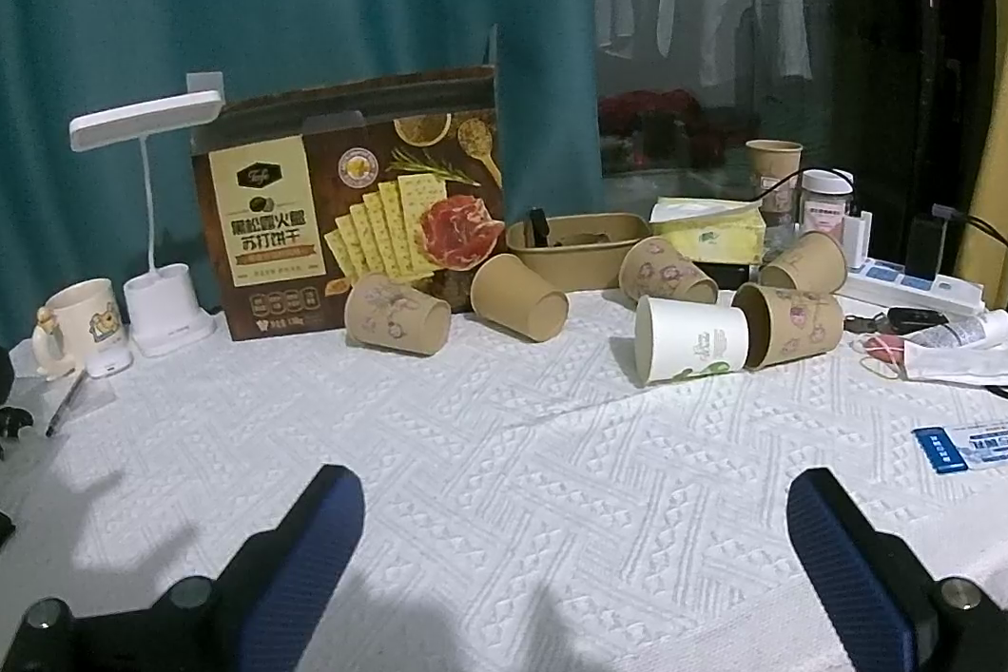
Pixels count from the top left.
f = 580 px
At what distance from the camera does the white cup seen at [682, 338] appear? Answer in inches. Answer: Maybe 17.8 in.
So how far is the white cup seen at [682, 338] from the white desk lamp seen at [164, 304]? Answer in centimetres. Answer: My estimate is 59.2 cm.
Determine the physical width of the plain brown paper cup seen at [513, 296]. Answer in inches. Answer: Around 2.4 in across.
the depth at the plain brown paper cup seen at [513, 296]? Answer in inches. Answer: About 22.1 in.
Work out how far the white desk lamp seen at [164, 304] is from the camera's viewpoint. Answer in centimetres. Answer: Depth: 57.9 cm.
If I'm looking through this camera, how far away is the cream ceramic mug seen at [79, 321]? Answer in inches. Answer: About 19.8 in.
